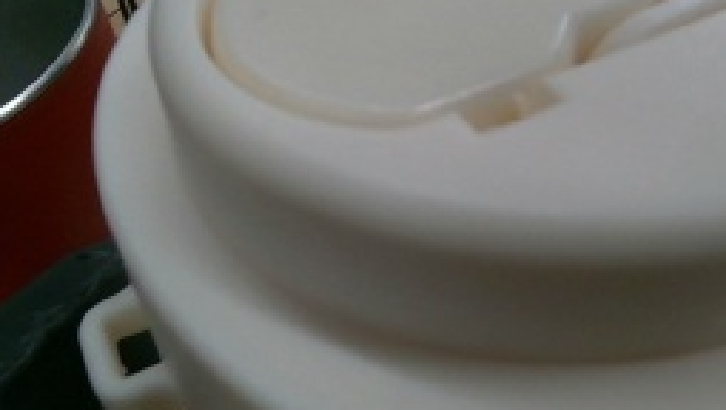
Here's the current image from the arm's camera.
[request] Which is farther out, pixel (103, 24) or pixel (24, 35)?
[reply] Pixel (24, 35)
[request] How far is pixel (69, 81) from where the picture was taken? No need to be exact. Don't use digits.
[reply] One hundred fourteen millimetres
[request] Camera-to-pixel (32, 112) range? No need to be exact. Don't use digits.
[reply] One hundred nine millimetres
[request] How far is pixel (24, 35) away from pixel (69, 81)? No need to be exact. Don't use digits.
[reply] Sixty-three millimetres
